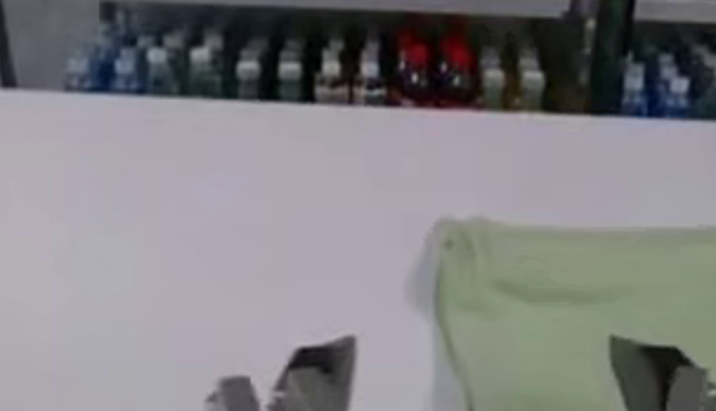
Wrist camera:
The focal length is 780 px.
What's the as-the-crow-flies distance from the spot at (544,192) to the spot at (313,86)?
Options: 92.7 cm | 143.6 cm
92.7 cm
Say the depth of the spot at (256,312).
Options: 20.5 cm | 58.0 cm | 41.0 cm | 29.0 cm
41.0 cm
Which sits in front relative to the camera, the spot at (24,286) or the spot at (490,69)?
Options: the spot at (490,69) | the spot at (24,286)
the spot at (24,286)
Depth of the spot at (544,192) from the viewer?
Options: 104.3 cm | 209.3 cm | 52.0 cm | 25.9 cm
52.0 cm
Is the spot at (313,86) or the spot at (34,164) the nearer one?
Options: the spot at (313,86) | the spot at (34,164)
the spot at (34,164)
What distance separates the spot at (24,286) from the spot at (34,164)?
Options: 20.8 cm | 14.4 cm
14.4 cm
